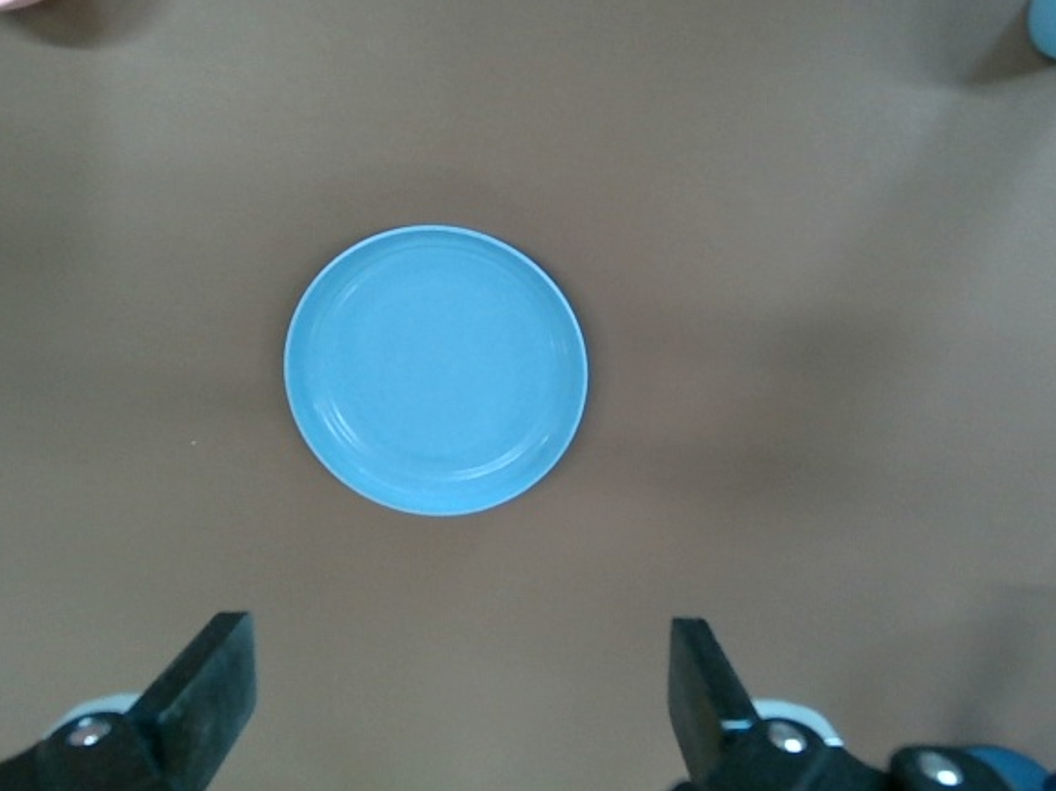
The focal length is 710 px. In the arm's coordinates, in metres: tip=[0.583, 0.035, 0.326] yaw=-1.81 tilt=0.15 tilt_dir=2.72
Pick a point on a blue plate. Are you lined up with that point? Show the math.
Blue plate: pixel (434, 359)
Going straight down, the gripper lands at: (506, 338)
Offset right in the image ≈ -0.050 m
Offset up in the image ≈ -0.015 m
Image right, in the arm's axes = (cos(yaw), sin(yaw)) = (cos(-1.81), sin(-1.81)) = (-0.237, -0.972)
Image up, in the arm's axes = (-sin(yaw), cos(yaw)) = (0.972, -0.237)
Move = offset right · image right + offset up · image up = -0.050 · (-0.237, -0.972) + (-0.015) · (0.972, -0.237) = (-0.003, 0.052) m
Goal = tip + move = (0.583, 0.035) + (-0.003, 0.052) = (0.580, 0.087) m
Distance to move = √((-0.003)² + 0.052²) = 0.052 m
Lined up (within 0.02 m)? 0.052 ≥ 0.02, so no
